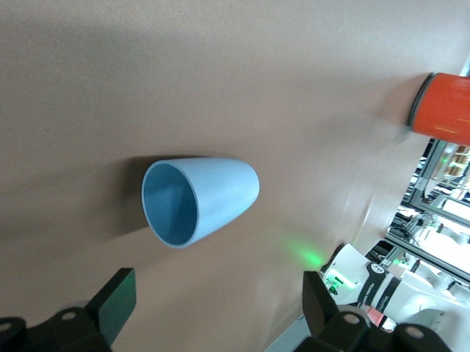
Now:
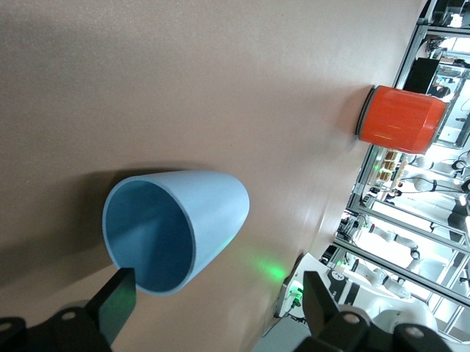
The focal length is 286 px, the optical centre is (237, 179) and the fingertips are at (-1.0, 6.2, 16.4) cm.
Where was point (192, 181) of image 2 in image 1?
[206, 166]
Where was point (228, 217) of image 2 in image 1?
[234, 197]
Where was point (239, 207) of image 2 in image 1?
[246, 190]
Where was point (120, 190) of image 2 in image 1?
[153, 170]
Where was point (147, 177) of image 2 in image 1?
[170, 161]
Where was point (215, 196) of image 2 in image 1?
[223, 179]
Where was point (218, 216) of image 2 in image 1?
[224, 195]
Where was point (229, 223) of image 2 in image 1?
[235, 201]
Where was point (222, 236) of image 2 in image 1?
[228, 212]
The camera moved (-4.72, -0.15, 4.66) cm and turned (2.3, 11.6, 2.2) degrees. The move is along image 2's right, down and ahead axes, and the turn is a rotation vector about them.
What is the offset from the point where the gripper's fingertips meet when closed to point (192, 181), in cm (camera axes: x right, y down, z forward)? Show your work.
Same point in image 1: (206, 166)
Lens distortion: small
Without the rotation = (206, 166) rotated by (-2.3, -11.6, -2.2) degrees = (145, 180)
Parallax in x = 145 − 192 = -47 px
Pixels from centre = 145 − 237 = -92 px
Depth = (focal length × move right − pixels from centre × move ahead) / parallax = (286 × (-4.72) − (-92) × 4.66) / (-47) = (-1349.92 − (-428.72)) / (-47) = -921.2 / (-47) = 19.6 cm
Right of the camera = (x − centre x) × depth / focal length = (192 − 237) × 19.6 / 286 = -3.1 cm
Down from the camera = (y − centre y) × depth / focal length = (181 − 179) × 19.6 / 286 = 0.1 cm
From the fingertips = (right, down, depth) − fingertips = (-3.1, 0.1, 19.6) − (-1.0, 6.2, 16.4) = (-2.1, -6.1, 3.2) cm
Between the fingers? no
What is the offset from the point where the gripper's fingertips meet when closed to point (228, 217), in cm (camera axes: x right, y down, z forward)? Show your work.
Same point in image 1: (234, 197)
Lens distortion: small
Without the rotation = (234, 197) rotated by (-2.3, -11.6, -2.2) degrees = (176, 210)
Parallax in x = 176 − 228 = -52 px
Pixels from centre = 176 − 237 = -61 px
Depth = (focal length × move right − pixels from centre × move ahead) / parallax = (286 × (-4.72) − (-61) × 4.66) / (-52) = (-1349.92 − (-284.26)) / (-52) = -1065.66 / (-52) = 20.5 cm
Right of the camera = (x − centre x) × depth / focal length = (228 − 237) × 20.5 / 286 = -0.6 cm
Down from the camera = (y − centre y) × depth / focal length = (217 − 179) × 20.5 / 286 = 2.7 cm
From the fingertips = (right, down, depth) − fingertips = (-0.6, 2.7, 20.5) − (-1.0, 6.2, 16.4) = (0.4, -3.5, 4.1) cm
Between the fingers? no
